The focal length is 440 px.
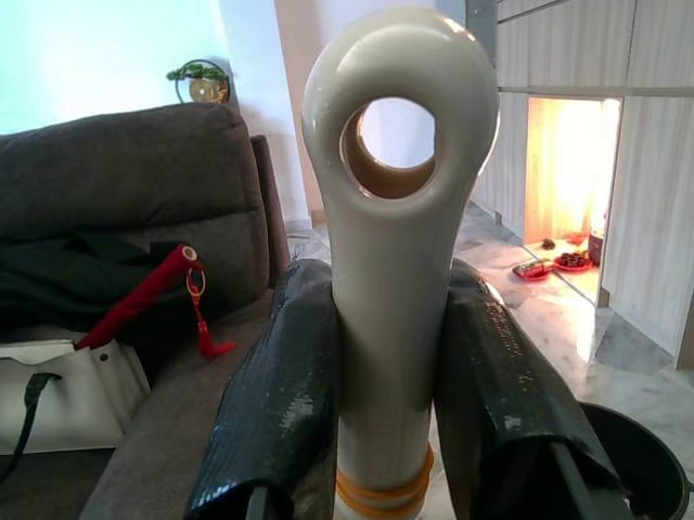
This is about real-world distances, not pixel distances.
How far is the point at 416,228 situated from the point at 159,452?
0.63 meters

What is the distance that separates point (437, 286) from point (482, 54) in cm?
3.5

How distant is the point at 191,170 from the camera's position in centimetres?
87.6

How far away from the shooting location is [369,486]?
9.5cm

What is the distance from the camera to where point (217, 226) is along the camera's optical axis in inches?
34.81

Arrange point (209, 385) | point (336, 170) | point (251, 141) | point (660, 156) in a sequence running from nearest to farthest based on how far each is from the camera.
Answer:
point (336, 170) < point (209, 385) < point (251, 141) < point (660, 156)

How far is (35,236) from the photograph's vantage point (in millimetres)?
869

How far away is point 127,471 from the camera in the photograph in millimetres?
564

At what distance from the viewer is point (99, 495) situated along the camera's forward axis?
0.55m

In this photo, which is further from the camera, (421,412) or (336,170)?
(421,412)

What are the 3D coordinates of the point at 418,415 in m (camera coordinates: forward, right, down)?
(0.088, 0.014, 0.031)

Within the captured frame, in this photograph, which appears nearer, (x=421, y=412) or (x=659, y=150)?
(x=421, y=412)

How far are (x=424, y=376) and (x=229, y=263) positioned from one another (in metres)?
0.84

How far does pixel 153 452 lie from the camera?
0.58 meters

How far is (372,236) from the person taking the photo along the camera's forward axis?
66 mm

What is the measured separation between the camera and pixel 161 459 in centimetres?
56.3

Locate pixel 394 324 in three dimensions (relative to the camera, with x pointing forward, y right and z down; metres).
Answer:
(0.073, 0.007, 0.011)

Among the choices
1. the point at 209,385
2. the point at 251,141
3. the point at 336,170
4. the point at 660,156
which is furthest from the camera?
the point at 660,156

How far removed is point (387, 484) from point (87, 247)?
2.991ft

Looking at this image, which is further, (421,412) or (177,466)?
(177,466)

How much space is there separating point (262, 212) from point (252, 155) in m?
0.12

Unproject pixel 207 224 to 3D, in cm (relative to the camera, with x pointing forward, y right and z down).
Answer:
(88.5, -28.4, -6.9)
